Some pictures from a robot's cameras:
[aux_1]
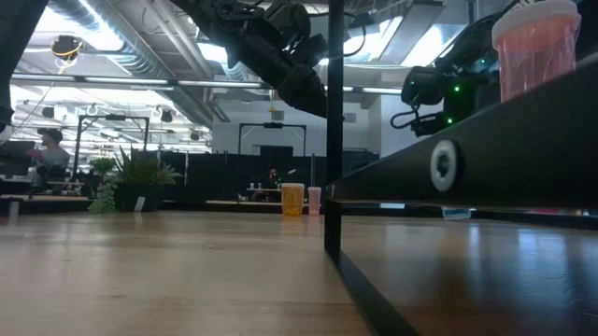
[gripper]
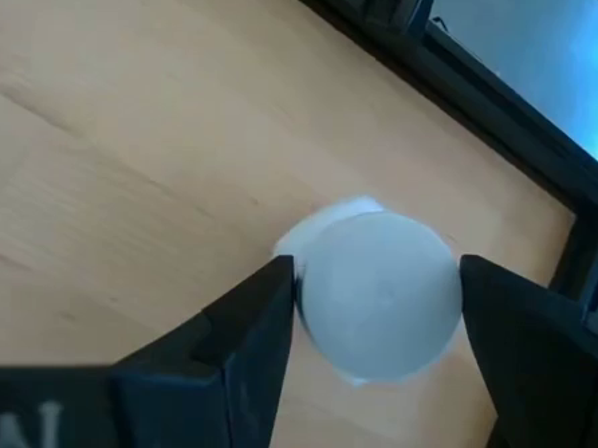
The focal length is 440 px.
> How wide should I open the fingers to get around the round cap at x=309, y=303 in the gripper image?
0.037m
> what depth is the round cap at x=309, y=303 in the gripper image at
0.096m
